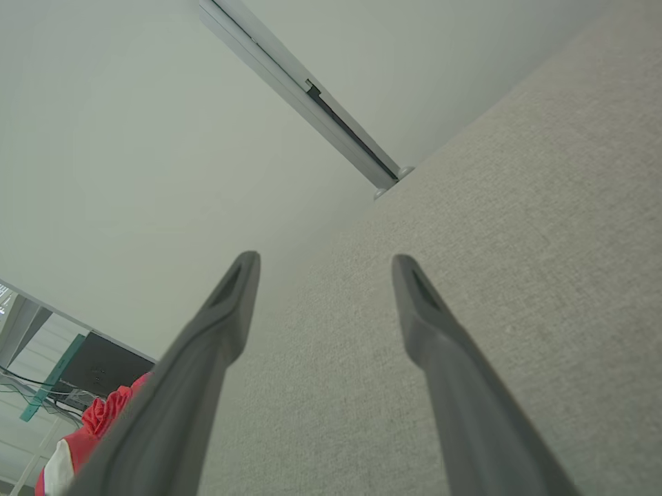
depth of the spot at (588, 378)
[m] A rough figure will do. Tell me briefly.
0.14 m from the camera.

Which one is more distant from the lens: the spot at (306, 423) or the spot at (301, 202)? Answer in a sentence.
My answer is the spot at (301, 202).

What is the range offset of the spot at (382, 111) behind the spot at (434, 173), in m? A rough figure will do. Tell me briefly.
By about 0.27 m.

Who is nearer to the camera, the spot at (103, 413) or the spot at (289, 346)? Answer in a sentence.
The closer one is the spot at (289, 346).

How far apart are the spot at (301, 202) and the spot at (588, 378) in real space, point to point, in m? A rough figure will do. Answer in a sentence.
They're about 0.65 m apart.

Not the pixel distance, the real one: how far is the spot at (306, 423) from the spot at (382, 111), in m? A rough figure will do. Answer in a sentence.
They're about 0.55 m apart.

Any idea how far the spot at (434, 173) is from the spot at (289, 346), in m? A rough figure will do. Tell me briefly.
Roughly 0.24 m in a straight line.

